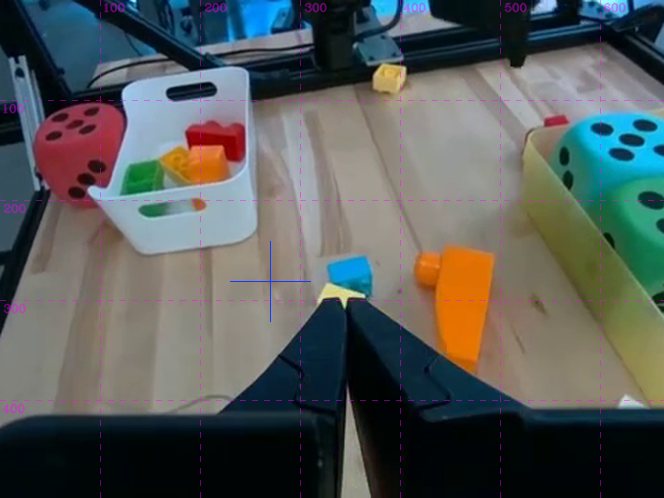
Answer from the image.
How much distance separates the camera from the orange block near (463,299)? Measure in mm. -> ~331 mm
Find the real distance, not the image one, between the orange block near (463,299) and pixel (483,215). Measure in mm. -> ~126 mm
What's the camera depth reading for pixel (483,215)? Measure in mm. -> ~427 mm
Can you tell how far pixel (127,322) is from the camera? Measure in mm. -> ~371 mm
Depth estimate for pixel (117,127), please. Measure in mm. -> ~440 mm
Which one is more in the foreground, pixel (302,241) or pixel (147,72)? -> pixel (302,241)
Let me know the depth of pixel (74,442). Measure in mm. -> ~33 mm
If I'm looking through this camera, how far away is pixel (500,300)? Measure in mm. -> ~366 mm
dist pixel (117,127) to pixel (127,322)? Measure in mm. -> ~202 mm
